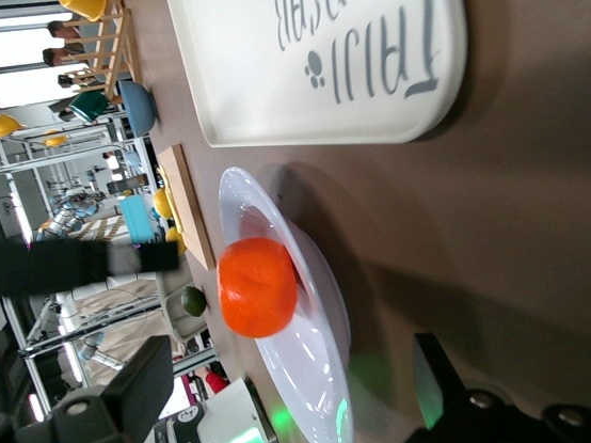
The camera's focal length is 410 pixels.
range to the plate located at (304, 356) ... 34 cm
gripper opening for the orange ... 5 cm
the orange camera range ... 27 cm
